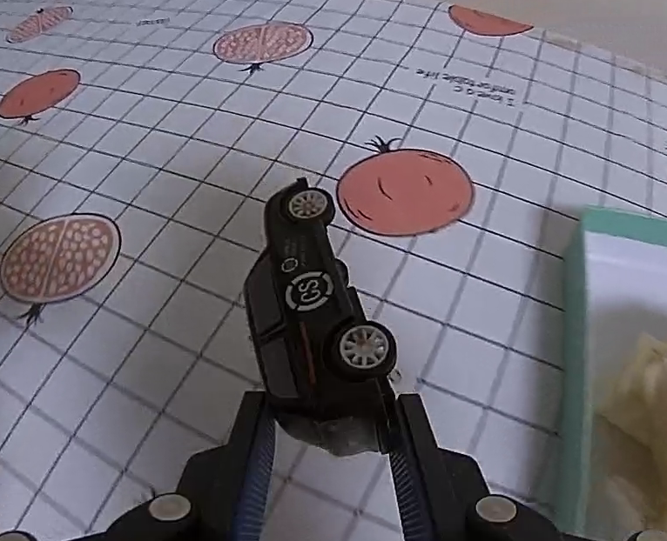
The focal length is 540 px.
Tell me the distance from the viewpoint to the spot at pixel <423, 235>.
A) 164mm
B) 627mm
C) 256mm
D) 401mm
C
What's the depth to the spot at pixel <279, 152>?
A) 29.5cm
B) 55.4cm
A
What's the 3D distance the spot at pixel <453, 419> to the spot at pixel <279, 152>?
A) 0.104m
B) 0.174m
B
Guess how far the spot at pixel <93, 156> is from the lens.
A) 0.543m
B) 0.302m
B
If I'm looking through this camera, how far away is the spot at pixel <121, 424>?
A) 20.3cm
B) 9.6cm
A
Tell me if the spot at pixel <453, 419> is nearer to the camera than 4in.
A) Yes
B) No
B
